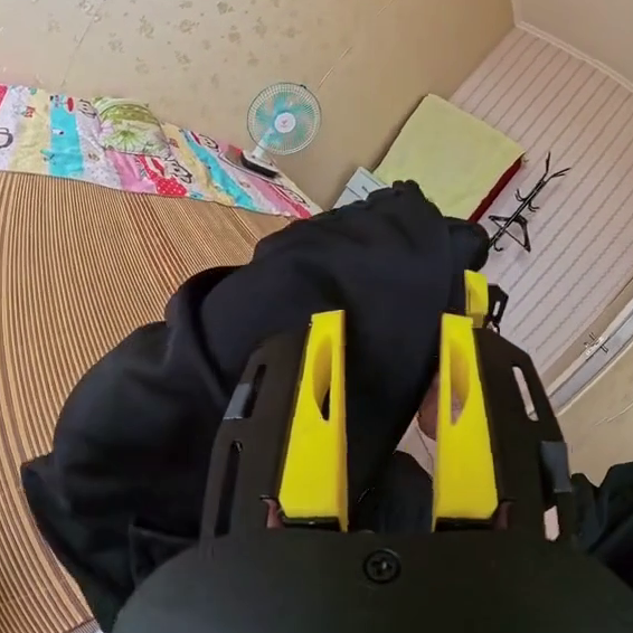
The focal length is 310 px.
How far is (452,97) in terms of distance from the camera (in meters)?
2.568

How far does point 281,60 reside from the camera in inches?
65.45

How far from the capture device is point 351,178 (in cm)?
285.3

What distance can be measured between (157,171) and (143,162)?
0.080 meters

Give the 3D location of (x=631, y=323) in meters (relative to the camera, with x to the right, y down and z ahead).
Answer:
(2.159, 0.043, 1.440)

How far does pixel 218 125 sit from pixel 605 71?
3582mm

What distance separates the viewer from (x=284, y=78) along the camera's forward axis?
1779mm

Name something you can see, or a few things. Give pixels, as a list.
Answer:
- black long pants [264, 293]
- patterned sheet [24, 131]

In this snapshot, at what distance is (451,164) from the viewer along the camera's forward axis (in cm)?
241.8

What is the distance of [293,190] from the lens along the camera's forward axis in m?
1.895

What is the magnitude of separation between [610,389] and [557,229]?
64.63 inches

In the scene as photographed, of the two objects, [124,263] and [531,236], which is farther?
[531,236]

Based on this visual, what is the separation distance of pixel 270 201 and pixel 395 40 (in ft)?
5.809

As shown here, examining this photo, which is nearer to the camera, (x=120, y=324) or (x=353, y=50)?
(x=120, y=324)

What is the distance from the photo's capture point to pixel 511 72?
2.170m

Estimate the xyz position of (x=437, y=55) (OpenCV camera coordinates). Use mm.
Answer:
(929, -2381, 2110)

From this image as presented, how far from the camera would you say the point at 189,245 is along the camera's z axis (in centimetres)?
91.7

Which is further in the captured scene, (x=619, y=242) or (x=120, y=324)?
(x=619, y=242)
